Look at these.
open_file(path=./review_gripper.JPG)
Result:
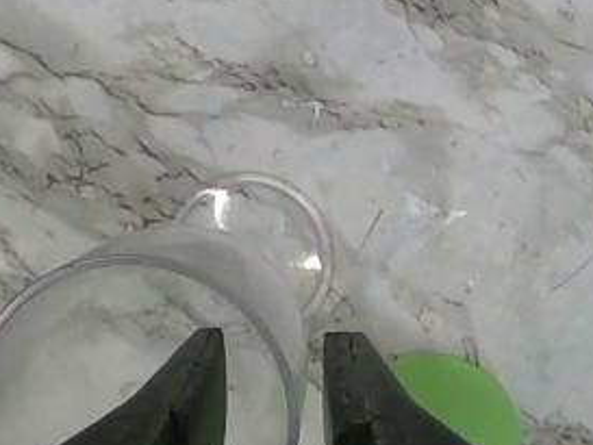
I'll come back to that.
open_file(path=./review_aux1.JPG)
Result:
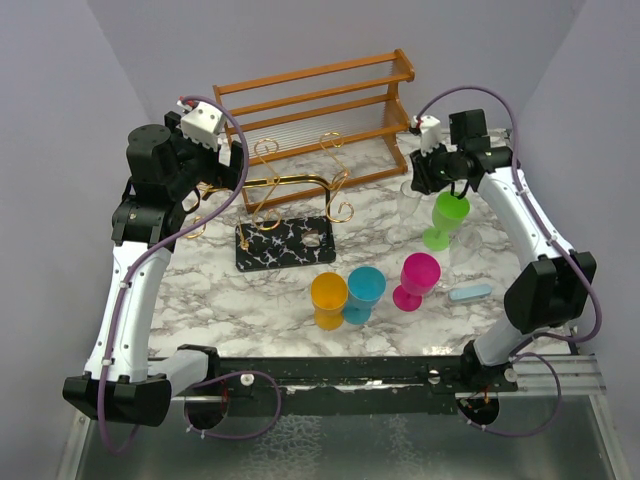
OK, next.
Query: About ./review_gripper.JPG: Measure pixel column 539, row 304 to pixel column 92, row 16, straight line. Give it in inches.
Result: The distance separating pixel column 539, row 304 and pixel column 92, row 16 is roughly 8.3 inches.
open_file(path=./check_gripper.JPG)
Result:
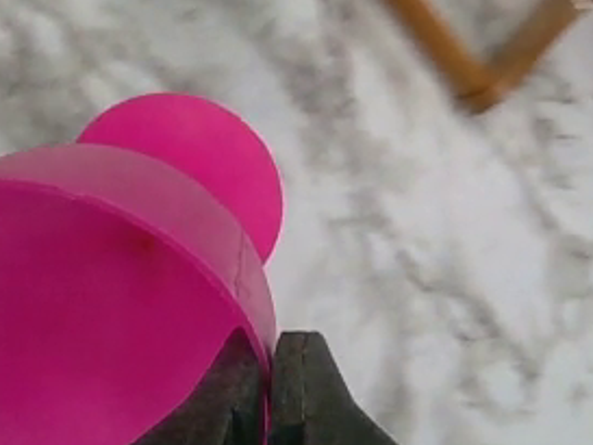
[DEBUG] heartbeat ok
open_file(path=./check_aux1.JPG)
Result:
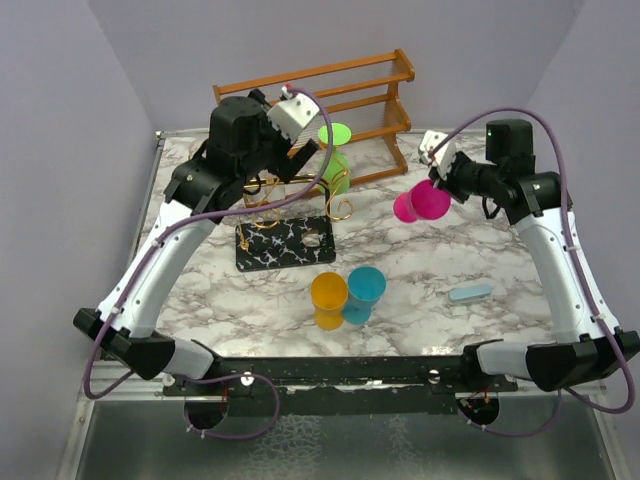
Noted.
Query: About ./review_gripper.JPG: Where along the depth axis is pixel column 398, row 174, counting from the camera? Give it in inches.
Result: From the lens, pixel column 398, row 174 is about 13.4 inches away.
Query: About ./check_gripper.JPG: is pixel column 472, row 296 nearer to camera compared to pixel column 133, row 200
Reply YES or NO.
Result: NO
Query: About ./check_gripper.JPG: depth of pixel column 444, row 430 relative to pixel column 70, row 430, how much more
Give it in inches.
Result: Pixel column 444, row 430 is farther from the camera than pixel column 70, row 430 by 12.9 inches.
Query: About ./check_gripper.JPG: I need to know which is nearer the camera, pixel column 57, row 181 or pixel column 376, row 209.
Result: Of pixel column 57, row 181 and pixel column 376, row 209, the shallower in depth is pixel column 57, row 181.
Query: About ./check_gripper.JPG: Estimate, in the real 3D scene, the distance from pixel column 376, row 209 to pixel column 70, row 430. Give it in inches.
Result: Pixel column 376, row 209 and pixel column 70, row 430 sit about 13.0 inches from each other.
